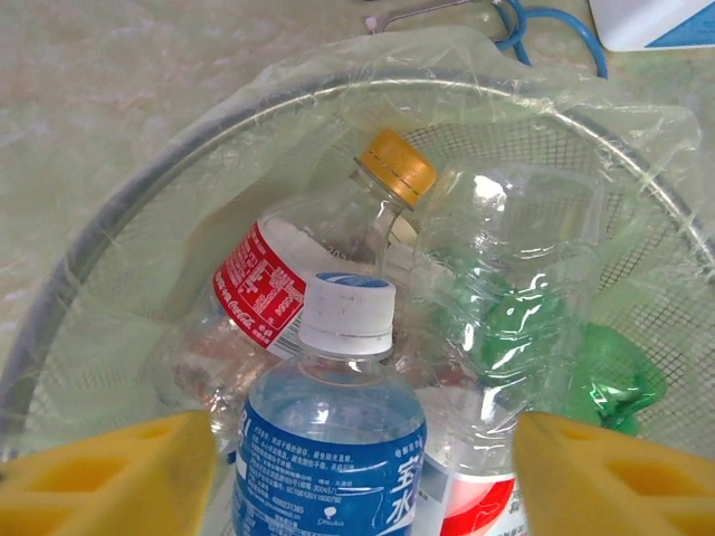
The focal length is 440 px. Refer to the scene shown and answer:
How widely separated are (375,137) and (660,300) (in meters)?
0.15

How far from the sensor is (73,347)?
127mm

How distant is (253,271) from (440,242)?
0.245ft

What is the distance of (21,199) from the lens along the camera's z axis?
37.1 centimetres

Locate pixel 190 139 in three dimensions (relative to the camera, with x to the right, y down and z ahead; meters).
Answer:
(-0.050, -0.038, 0.130)

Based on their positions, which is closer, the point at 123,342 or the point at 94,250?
the point at 94,250

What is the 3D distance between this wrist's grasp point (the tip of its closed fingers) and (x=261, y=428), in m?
0.06

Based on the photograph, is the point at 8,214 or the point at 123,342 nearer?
the point at 123,342

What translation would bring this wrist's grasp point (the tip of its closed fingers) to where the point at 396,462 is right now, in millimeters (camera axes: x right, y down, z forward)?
(11, 31, 40)

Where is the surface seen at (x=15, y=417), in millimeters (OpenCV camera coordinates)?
(-92, 40, 116)

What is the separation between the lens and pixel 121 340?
0.14m

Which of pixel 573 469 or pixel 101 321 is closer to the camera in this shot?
pixel 573 469

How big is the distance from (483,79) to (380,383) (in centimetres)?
11.0

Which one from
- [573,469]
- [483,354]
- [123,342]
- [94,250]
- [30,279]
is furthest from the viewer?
[30,279]

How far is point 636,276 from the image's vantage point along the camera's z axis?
0.20 m

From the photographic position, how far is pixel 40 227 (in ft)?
1.22

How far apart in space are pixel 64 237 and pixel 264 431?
33.6 centimetres

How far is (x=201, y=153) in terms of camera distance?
0.13 meters

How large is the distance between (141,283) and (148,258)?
10mm

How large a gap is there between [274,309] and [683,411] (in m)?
0.19

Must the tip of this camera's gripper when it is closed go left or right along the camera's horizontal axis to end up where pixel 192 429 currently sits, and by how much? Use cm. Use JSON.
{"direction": "left", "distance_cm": 3.1}

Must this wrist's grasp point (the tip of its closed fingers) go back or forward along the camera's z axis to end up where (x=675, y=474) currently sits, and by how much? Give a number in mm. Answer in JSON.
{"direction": "back", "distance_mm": 30}

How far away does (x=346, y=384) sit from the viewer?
14.1 cm

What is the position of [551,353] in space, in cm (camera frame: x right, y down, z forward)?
(7.6, 3.4, 17.2)

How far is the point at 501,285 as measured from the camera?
0.562ft

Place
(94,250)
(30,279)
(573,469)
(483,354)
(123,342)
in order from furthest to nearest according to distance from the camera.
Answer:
(30,279), (483,354), (123,342), (94,250), (573,469)

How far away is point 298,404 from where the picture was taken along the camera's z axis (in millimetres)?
137
